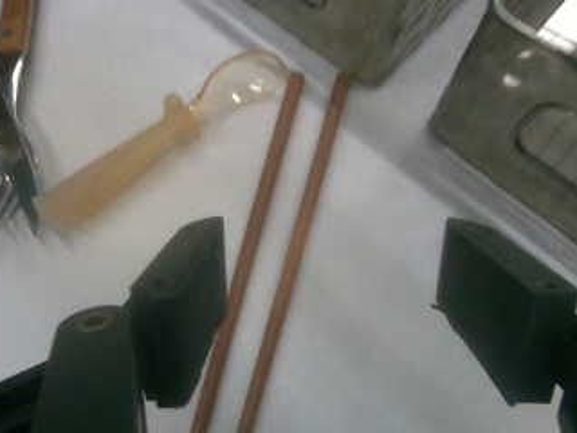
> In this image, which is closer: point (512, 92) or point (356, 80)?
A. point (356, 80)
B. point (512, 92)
B.
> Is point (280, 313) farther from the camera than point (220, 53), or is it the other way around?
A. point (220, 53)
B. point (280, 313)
A.
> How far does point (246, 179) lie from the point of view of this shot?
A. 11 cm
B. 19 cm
B.
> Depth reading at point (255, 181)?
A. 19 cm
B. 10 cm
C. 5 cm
A.
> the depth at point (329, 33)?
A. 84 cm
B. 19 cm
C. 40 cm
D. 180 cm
B.
